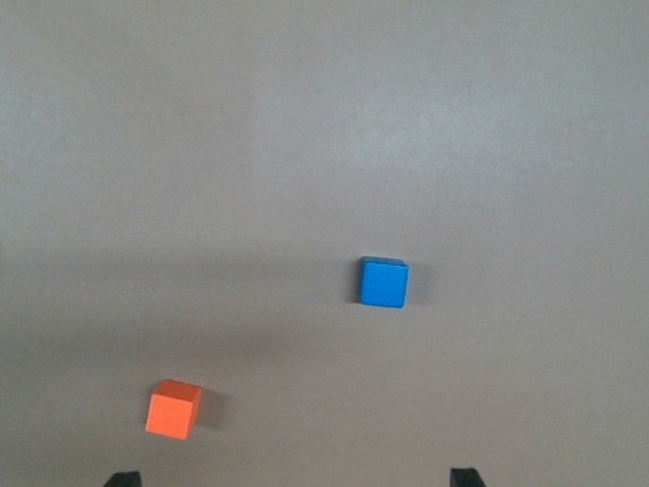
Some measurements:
Query: In this photo, which way should my eyes move to go from the orange cube at column 173, row 410 to the blue block at column 383, row 275, left or right?
Result: right
Query: If a person looks straight into the lens, is the blue block at column 383, row 275 on their left side relative to the orange cube at column 173, row 410?
Result: yes
